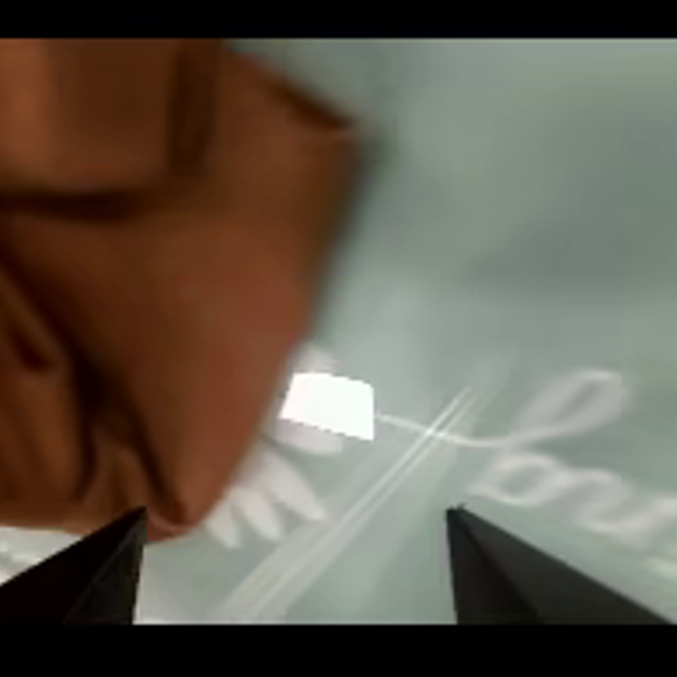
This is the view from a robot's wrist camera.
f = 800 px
Question: What's the distance from my viewpoint to the spot at pixel (581, 462)?
Answer: Its depth is about 16.8 cm.

Question: Which one is closer to the lens, the spot at pixel (427, 239) or the spot at pixel (350, 560), in this image?
Answer: That would be the spot at pixel (427, 239).

Question: What depth does the camera see the spot at pixel (469, 594) at?
Answer: Estimated at 17.9 cm.

Question: From the camera, how far is the spot at pixel (570, 322)?
Answer: Approximately 15.5 cm.

Question: The spot at pixel (535, 410): less than 8.8 cm from camera?
Answer: no

Question: If you measured straight from the spot at pixel (479, 120) to the spot at pixel (535, 410) with a ruler, what would you get?
Answer: Estimated: 6.0 cm.

Question: Where along the depth axis is the spot at pixel (479, 120), counting from the camera?
Answer: About 14.6 cm from the camera.

